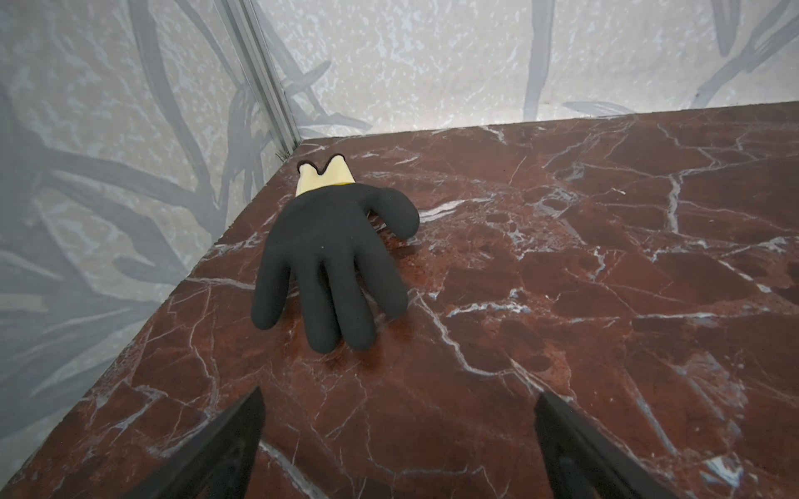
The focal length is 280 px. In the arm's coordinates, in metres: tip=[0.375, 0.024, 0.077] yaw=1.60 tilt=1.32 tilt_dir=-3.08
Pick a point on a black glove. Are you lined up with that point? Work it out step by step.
Black glove: pixel (328, 259)
Where the gripper would land if lowered vertically: (416, 468)
Gap right in the image ≈ -0.057 m
Gap up in the image ≈ 0.119 m
Image right, in the arm's axes = (cos(yaw), sin(yaw)) = (cos(1.60), sin(1.60)) = (-0.029, 1.000)
Image up, in the arm's axes = (-sin(yaw), cos(yaw)) = (-1.000, -0.029)
Move = gap right × image right + gap up × image up = -0.057 × (-0.029, 1.000) + 0.119 × (-1.000, -0.029) = (-0.117, -0.060) m
Target = tip + move = (0.375, 0.024) + (-0.117, -0.060) = (0.258, -0.036) m
Distance to move = √((-0.117)² + (-0.060)²) = 0.131 m
Lined up (within 0.02 m)? 0.131 ≥ 0.02, so no
